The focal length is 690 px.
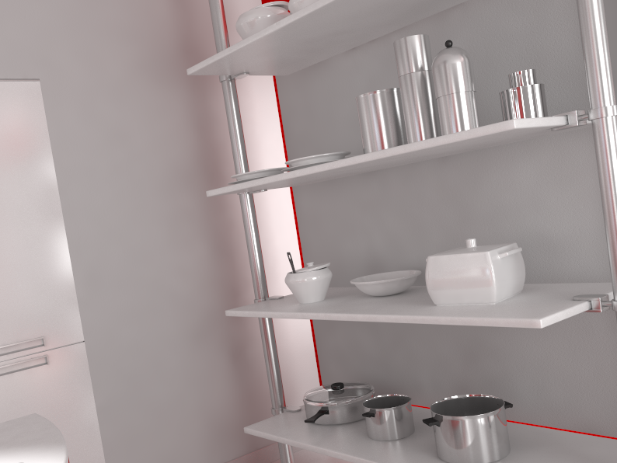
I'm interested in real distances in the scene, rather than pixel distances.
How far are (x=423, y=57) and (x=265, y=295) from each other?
1.39 m

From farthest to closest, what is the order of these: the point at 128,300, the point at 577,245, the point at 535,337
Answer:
the point at 128,300, the point at 535,337, the point at 577,245

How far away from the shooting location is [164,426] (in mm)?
3247

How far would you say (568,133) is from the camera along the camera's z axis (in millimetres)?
2268

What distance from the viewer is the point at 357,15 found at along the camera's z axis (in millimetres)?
2396

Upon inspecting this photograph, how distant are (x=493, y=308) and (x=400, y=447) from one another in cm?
70

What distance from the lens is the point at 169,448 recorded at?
325 centimetres

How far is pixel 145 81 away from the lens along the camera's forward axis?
333 centimetres

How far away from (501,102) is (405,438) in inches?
48.4

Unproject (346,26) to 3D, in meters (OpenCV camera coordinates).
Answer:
(0.13, -0.73, 2.51)

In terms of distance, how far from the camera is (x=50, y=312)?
2.94 m

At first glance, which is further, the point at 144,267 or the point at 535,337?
the point at 144,267

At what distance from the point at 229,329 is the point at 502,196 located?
5.38 feet

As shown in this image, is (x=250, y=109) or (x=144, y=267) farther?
(x=250, y=109)

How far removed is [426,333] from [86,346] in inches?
58.8

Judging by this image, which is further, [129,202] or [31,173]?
[129,202]

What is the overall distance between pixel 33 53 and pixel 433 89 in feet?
5.99

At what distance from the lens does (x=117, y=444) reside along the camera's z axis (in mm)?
3091

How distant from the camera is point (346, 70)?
117 inches

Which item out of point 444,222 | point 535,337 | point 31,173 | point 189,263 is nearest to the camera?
point 535,337

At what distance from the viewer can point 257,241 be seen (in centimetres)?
311

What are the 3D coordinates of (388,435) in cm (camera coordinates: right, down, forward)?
(29, 74, 249)

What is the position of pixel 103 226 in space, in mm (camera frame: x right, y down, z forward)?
(-940, -23, 3133)
